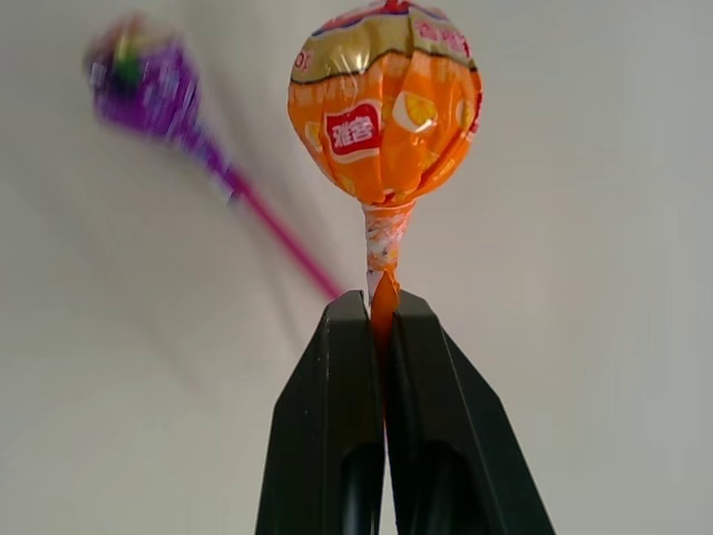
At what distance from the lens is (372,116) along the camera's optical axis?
8.0cm

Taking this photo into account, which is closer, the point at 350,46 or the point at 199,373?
the point at 350,46

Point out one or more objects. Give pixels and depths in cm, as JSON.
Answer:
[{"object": "orange foil-wrapped lollipop", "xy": [383, 105], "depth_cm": 8.0}]

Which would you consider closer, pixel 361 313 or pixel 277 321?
pixel 361 313

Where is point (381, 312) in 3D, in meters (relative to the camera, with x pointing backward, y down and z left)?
(-0.084, 0.009, -0.006)

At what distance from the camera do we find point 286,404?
6.5 centimetres

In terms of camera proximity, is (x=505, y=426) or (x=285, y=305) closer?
(x=505, y=426)

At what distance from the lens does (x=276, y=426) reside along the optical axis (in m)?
0.063

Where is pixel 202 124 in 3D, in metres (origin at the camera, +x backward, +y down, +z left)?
(-0.139, -0.046, 0.048)

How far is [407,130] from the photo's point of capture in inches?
3.16

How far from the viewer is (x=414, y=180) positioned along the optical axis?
83 millimetres

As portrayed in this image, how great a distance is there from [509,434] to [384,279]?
0.120 feet

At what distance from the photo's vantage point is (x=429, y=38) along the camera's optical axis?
80mm

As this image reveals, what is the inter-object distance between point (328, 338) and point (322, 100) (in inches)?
1.74

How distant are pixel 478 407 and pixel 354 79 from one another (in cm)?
6.0

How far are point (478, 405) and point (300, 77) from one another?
68 mm

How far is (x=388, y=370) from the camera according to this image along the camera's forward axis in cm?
7.7

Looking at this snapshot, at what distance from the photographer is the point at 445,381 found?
6.7cm
